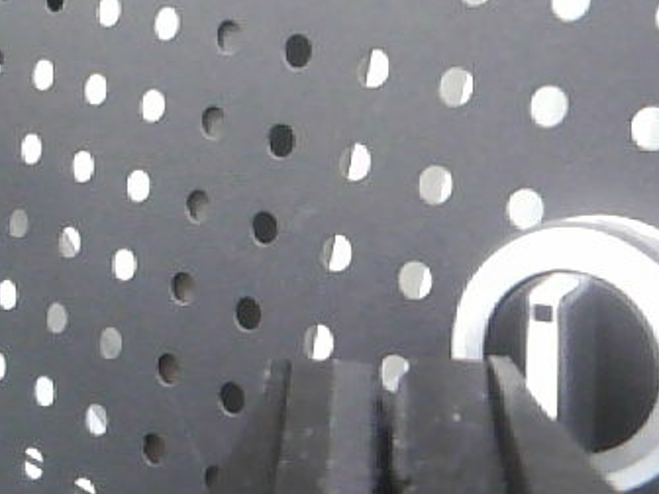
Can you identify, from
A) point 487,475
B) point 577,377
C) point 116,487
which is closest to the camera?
point 487,475

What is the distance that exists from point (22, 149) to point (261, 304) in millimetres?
69

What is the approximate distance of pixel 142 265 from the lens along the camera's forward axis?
0.637 ft

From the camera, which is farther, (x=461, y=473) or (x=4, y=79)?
(x=4, y=79)

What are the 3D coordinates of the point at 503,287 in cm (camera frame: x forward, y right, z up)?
(13.6, 2.4, -0.6)

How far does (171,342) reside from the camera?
19.2 cm

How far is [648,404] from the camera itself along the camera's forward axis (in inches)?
5.29

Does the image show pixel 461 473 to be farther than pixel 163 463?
No

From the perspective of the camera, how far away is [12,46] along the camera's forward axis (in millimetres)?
212

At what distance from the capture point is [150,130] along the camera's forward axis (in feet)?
0.63

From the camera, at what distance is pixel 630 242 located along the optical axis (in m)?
0.14

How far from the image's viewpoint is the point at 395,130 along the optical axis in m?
0.16

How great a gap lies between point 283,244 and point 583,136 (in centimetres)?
5.8

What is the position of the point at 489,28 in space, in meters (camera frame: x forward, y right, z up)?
(0.153, 0.025, 0.035)

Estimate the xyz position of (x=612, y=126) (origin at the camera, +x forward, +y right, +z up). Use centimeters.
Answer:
(14.3, 4.3, 1.8)

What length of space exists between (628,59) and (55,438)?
5.82 inches

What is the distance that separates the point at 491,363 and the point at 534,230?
35mm

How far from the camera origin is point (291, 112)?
174mm

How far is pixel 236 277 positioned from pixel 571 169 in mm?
66

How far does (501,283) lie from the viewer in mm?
136

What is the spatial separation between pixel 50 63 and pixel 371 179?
0.08m

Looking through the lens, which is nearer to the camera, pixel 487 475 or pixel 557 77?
pixel 487 475

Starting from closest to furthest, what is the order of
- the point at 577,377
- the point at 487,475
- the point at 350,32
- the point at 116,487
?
1. the point at 487,475
2. the point at 577,377
3. the point at 350,32
4. the point at 116,487
